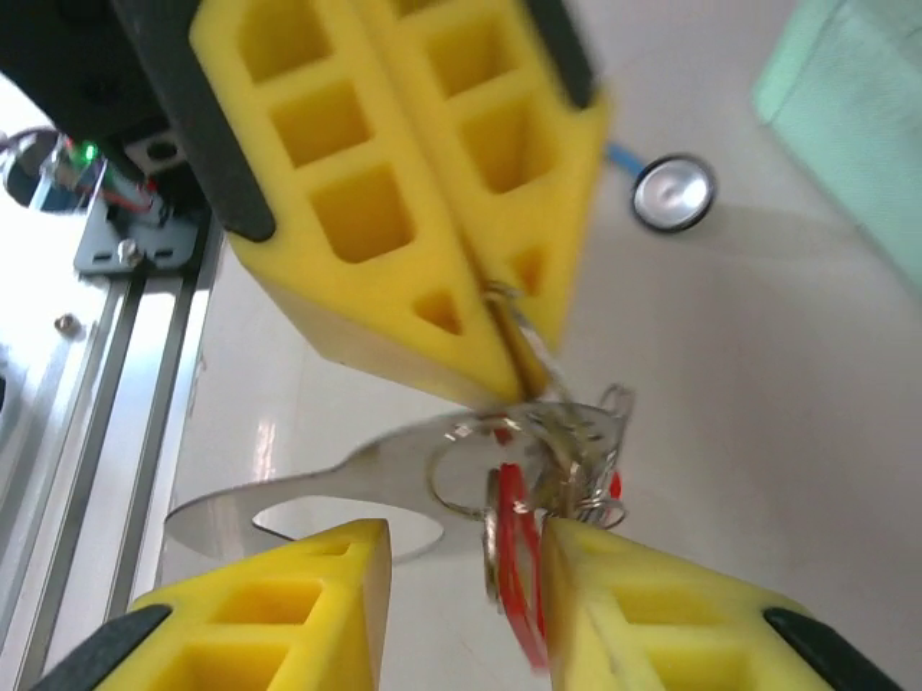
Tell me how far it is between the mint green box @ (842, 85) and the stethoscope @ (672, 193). It comes to 10 cm.
